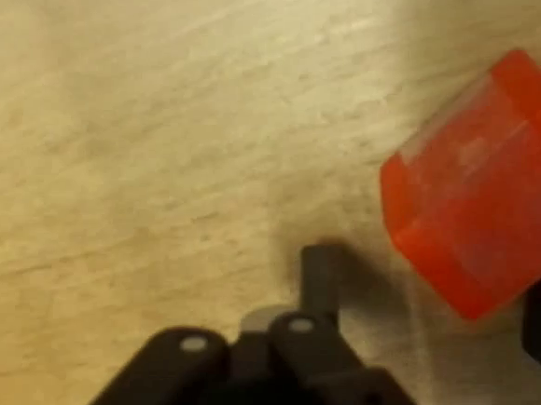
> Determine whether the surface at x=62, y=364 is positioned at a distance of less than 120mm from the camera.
No.
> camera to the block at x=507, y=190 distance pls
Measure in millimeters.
Roughly 104mm from the viewpoint.
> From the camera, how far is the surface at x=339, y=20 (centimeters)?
That's 15.0cm.
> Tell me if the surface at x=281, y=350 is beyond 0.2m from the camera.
No.
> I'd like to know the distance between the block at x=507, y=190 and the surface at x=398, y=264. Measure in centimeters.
It's about 6.2cm.
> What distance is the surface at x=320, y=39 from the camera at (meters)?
Its depth is about 0.152m.
